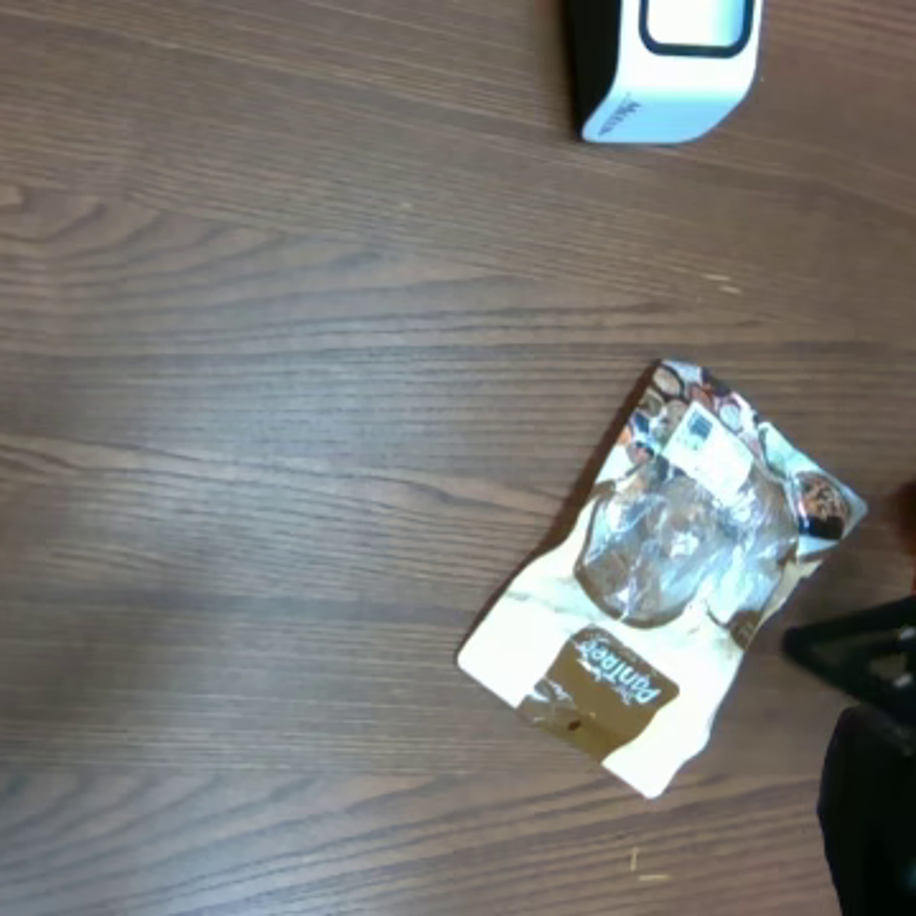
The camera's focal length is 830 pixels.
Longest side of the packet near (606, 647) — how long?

9.3 inches

